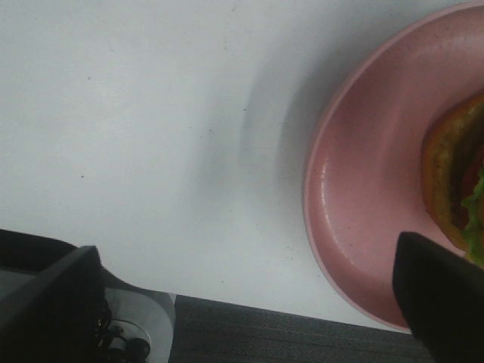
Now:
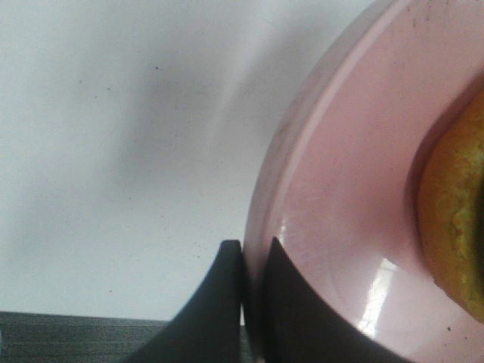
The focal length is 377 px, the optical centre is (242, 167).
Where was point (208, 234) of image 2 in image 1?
[298, 240]
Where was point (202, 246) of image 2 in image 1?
[293, 250]
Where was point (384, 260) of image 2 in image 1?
hidden
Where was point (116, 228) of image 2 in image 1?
[222, 233]
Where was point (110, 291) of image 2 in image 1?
[223, 281]
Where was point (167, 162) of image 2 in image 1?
[256, 182]
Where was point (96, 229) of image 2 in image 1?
[208, 234]
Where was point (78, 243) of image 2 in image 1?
[197, 244]
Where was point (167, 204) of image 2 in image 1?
[260, 215]
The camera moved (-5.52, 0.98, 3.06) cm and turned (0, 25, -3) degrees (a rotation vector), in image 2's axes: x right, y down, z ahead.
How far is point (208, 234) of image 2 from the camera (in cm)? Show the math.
In image 1: (298, 240)
Lens distortion: small
Corrected for the turn = (298, 240) rotated by (0, -25, 3) degrees = (126, 241)
Disparity in x = 126 − 208 = -82 px
Pixels from centre = 126 − 242 = -116 px
Depth = (focal length × move right − pixels from centre × move ahead) ÷ disparity = (377 × (-5.52) − (-116) × 3.06) ÷ (-82) = (-2081.04 − (-354.96)) ÷ (-82) = -1726.08 ÷ (-82) = 21.0 cm
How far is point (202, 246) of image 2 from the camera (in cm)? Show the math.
In image 1: (293, 250)
Lens distortion: small
Corrected for the turn = (293, 250) rotated by (0, -25, 3) degrees = (120, 252)
Disparity in x = 120 − 202 = -82 px
Pixels from centre = 120 − 242 = -122 px
Depth = (focal length × move right − pixels from centre × move ahead) ÷ disparity = (377 × (-5.52) − (-122) × 3.06) ÷ (-82) = (-2081.04 − (-373.32)) ÷ (-82) = -1707.72 ÷ (-82) = 20.8 cm
